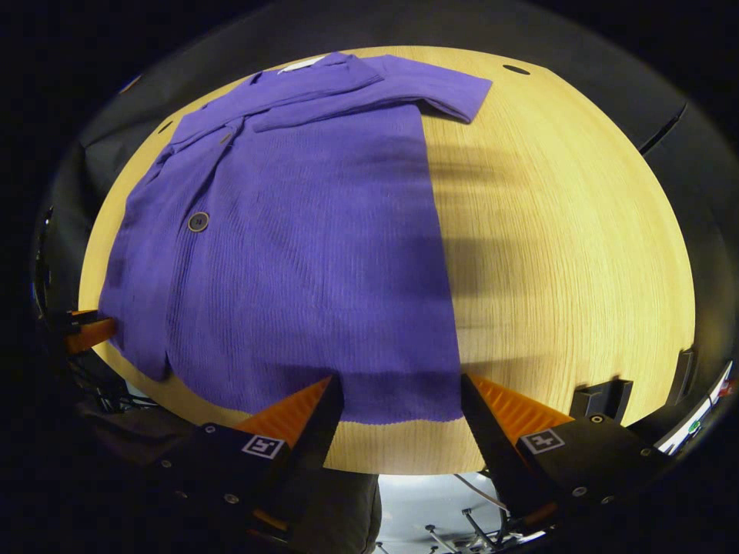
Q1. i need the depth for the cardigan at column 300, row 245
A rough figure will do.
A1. 0.15m

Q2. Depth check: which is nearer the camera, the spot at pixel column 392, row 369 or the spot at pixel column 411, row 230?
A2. the spot at pixel column 392, row 369

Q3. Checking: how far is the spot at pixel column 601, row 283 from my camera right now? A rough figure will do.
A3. 0.12m

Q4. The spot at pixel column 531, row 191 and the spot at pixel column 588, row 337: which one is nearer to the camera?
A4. the spot at pixel column 588, row 337

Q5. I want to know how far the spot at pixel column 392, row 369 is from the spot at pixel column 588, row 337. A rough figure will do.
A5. 0.14m

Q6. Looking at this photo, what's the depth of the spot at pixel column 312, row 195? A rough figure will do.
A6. 0.16m

